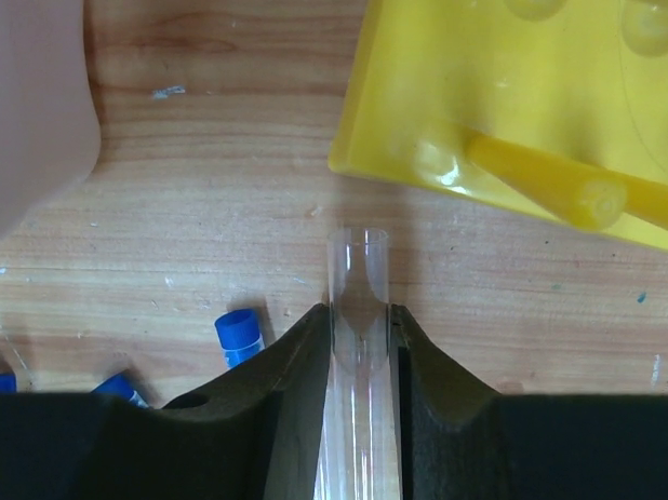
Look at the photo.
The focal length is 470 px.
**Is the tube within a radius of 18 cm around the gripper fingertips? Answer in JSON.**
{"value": true}

